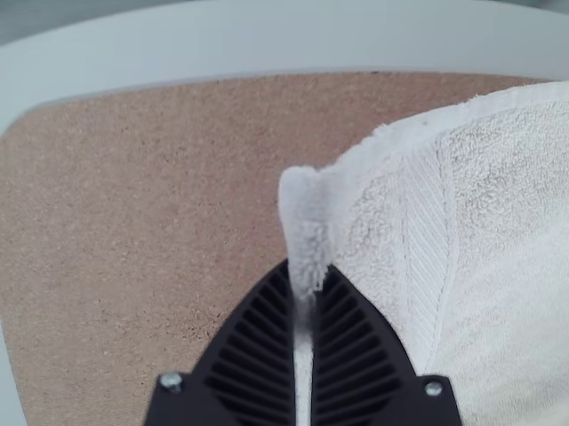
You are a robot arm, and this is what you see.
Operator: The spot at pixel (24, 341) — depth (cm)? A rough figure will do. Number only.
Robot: 22
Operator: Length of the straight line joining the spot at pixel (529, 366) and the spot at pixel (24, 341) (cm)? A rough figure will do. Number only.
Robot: 25
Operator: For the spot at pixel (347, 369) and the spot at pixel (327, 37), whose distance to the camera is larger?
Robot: spot at pixel (327, 37)
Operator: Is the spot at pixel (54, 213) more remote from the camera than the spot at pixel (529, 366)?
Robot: Yes
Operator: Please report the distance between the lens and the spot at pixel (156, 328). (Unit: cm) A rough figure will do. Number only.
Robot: 23
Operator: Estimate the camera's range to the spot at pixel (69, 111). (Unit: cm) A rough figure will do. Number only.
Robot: 22
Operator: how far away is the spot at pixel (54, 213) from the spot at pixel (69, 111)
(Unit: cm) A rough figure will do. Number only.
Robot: 5
